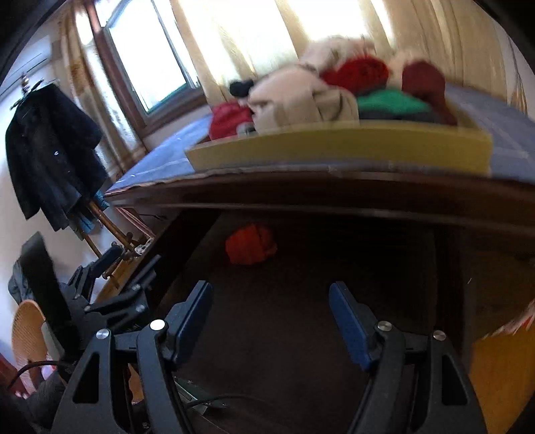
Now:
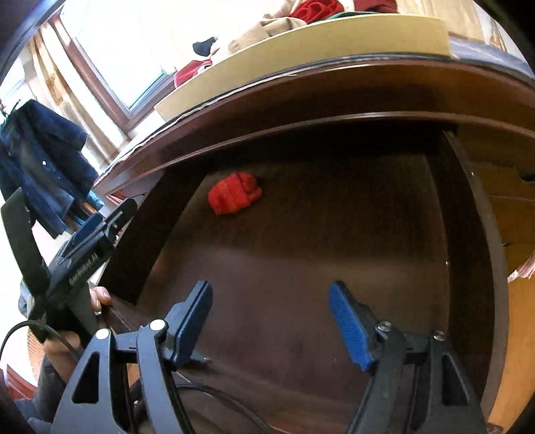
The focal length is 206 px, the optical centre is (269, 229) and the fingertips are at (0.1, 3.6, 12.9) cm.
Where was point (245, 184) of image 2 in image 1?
[263, 239]
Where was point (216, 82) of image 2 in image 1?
[255, 150]
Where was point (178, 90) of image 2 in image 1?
[213, 145]
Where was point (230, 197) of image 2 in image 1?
[247, 249]
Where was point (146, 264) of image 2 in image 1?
[156, 294]
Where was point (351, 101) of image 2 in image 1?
[382, 202]
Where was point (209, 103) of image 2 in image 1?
[244, 169]
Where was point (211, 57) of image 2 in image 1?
[251, 109]
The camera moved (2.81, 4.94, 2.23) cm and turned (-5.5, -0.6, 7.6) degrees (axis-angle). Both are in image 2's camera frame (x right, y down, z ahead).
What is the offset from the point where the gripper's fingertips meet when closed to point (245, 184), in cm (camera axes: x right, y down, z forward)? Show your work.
Same point in image 1: (263, 239)
Lens distortion: small
Without the rotation = (263, 239) rotated by (5.5, 0.6, -7.6) degrees = (265, 220)
Disparity in y = 220 − 184 = 36 px
Pixels from centre = 220 − 229 = -9 px
Depth = (focal length × move down − pixels from centre × move ahead) ÷ disparity = (206 × 4.94 − (-9) × 2.23) ÷ 36 = (1017.64 − (-20.07)) ÷ 36 = 1037.71 ÷ 36 = 28.8 cm
Right of the camera ≈ -3.4 cm
Down from the camera ≈ -6.5 cm
Offset = (right, down, depth) − fingertips = (-3.4, -6.5, 28.8) − (0.1, 3.6, 12.9) = (-3.5, -10.1, 15.9) cm
Between the fingers? no
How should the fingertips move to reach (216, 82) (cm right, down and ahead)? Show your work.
Same point in image 1: (255, 150)
Lens distortion: too large to triangulate
Depth by eye ≈ 15.0 cm
Right of the camera ≈ -5.0 cm
Down from the camera ≈ -13.7 cm
Offset = (right, down, depth) − fingertips = (-5.0, -13.7, 15.0) − (0.1, 3.6, 12.9) = (-5.1, -17.3, 2.1) cm
Between the fingers? no
